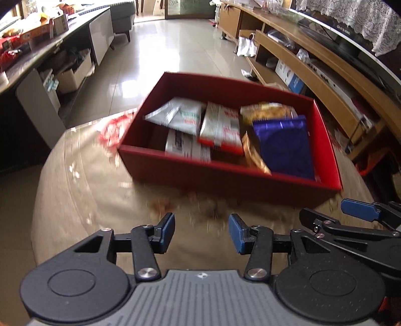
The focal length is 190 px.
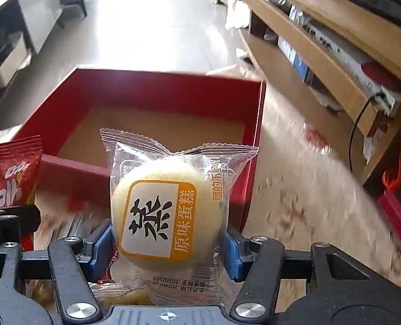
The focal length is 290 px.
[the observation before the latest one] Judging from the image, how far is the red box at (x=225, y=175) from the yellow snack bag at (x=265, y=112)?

Roughly 125 mm.

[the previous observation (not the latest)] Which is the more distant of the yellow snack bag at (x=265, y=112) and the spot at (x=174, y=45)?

The spot at (x=174, y=45).

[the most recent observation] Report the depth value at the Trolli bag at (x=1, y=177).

Roughly 156 mm.

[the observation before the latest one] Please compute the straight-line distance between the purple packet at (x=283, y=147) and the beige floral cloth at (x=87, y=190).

Roughly 275 mm.

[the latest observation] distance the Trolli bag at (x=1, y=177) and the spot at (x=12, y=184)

Roughly 11 mm.

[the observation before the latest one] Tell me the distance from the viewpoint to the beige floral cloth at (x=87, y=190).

Roughly 233 mm.

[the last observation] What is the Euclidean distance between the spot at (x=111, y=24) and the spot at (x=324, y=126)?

Roughly 1262 mm.

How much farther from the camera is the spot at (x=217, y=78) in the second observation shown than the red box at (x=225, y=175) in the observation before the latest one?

155 mm.

